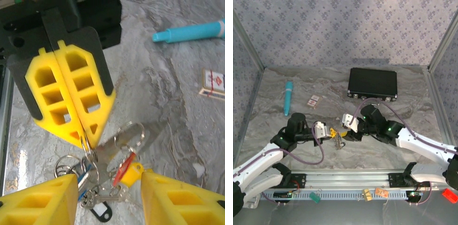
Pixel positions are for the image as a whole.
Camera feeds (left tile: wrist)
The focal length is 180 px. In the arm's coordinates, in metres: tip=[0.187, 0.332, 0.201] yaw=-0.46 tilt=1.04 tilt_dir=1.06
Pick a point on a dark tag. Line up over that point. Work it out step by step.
Dark tag: pixel (103, 214)
Spot straight below the gripper: (97, 215)
Gap right in the image ≈ 0.009 m
Gap up in the image ≈ 0.001 m
Image right, in the arm's axes = (cos(yaw), sin(yaw)) = (cos(-0.46), sin(-0.46)) = (0.896, -0.444)
Image up, in the arm's axes = (-sin(yaw), cos(yaw)) = (0.444, 0.896)
Move = gap right × image right + gap up × image up = 0.009 × (0.896, -0.444) + 0.001 × (0.444, 0.896) = (0.009, -0.003) m
Target = tip + move = (0.187, 0.332) + (0.009, -0.003) = (0.196, 0.329) m
Distance to move = √(0.009² + (-0.003)²) = 0.009 m
Lined up before moving (within 0.02 m)? 0.009 < 0.02, so yes
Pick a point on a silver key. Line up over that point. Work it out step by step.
Silver key: pixel (120, 193)
Spot straight below the gripper: (97, 215)
Gap right in the image ≈ 0.032 m
Gap up in the image ≈ 0.026 m
Image right, in the arm's axes = (cos(yaw), sin(yaw)) = (cos(-0.46), sin(-0.46)) = (0.896, -0.444)
Image up, in the arm's axes = (-sin(yaw), cos(yaw)) = (0.444, 0.896)
Move = gap right × image right + gap up × image up = 0.032 × (0.896, -0.444) + 0.026 × (0.444, 0.896) = (0.040, 0.009) m
Target = tip + move = (0.187, 0.332) + (0.040, 0.009) = (0.227, 0.341) m
Distance to move = √(0.040² + 0.009²) = 0.041 m
Lined up before moving (within 0.02 m)? 0.041 ≥ 0.02, so no
